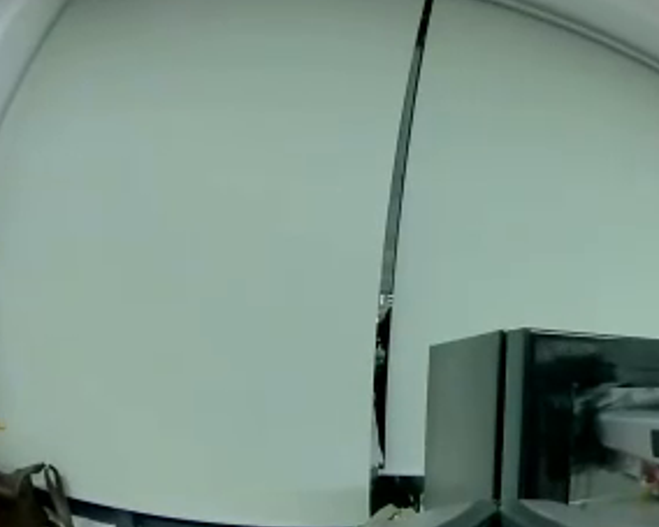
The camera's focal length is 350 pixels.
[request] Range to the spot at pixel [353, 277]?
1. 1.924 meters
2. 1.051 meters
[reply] 2. 1.051 meters
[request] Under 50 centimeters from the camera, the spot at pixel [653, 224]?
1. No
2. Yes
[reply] 1. No
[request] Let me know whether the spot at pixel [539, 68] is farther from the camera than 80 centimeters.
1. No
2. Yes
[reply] 2. Yes
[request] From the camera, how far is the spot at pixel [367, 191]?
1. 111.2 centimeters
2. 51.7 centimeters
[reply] 1. 111.2 centimeters
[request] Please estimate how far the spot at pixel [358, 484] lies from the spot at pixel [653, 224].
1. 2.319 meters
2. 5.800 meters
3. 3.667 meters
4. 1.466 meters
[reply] 4. 1.466 meters
